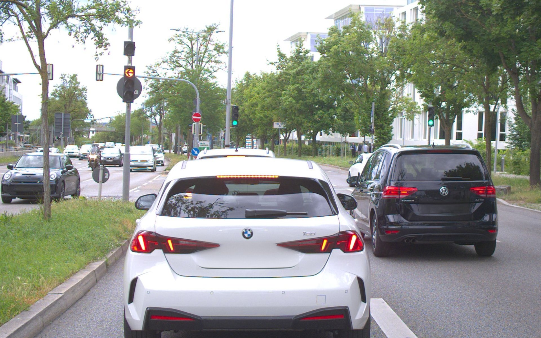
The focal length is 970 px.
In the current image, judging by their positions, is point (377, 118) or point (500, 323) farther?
point (377, 118)

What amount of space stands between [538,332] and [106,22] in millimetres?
10173

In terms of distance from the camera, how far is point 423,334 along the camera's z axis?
8.23 metres

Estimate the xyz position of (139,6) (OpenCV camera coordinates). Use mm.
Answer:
(-2098, -2564, 15620)

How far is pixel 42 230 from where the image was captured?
14291mm

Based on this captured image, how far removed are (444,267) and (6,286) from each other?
614 centimetres

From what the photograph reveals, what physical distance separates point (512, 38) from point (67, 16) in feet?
64.9

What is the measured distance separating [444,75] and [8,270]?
32.8 metres

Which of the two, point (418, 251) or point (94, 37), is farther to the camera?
point (94, 37)

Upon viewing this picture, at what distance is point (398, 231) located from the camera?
42.4 ft

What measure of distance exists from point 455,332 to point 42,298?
3.78 meters

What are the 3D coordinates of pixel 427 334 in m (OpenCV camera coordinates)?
(1.35, 1.42, 8.19)

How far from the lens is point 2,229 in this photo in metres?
14.5

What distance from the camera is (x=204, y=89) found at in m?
64.9

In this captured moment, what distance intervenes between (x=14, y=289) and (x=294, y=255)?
329cm

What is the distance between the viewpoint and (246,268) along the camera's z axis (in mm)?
6600

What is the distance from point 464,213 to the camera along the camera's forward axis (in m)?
12.8

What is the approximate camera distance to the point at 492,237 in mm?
12747

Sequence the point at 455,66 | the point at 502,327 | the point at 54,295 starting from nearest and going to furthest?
the point at 502,327
the point at 54,295
the point at 455,66

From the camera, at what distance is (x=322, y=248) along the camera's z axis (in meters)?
6.55

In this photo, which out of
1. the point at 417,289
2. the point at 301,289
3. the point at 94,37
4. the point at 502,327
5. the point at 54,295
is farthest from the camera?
the point at 94,37

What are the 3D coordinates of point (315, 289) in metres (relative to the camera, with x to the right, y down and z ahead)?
(0.32, 0.83, 6.50)
